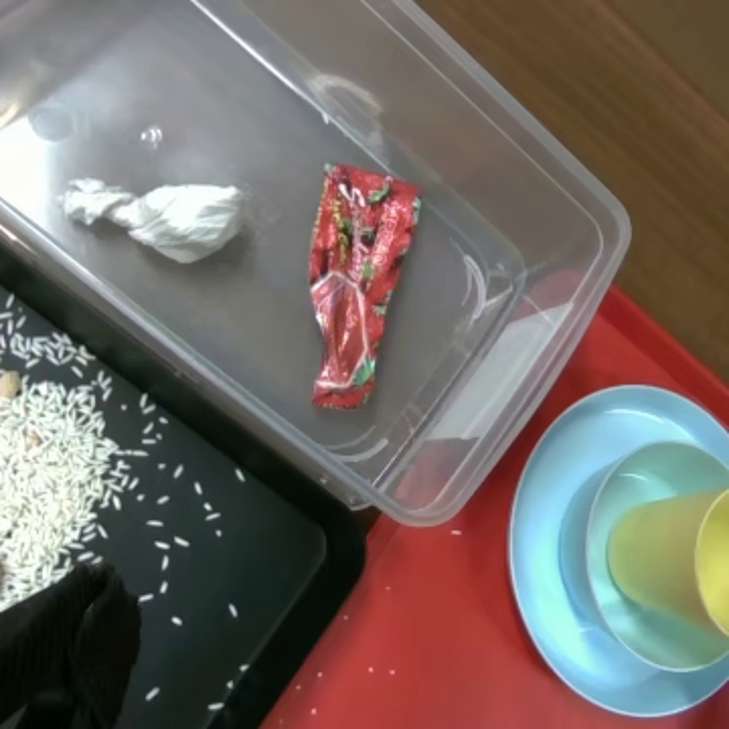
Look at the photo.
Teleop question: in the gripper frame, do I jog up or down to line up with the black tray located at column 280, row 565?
down
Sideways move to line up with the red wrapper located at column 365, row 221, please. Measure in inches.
1.8 inches to the left
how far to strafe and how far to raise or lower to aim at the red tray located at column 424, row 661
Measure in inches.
0.5 inches to the left, 8.3 inches down
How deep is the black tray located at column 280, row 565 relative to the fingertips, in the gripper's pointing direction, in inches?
6.8 inches
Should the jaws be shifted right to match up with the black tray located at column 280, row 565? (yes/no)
no
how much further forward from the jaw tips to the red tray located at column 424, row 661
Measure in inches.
6.5 inches
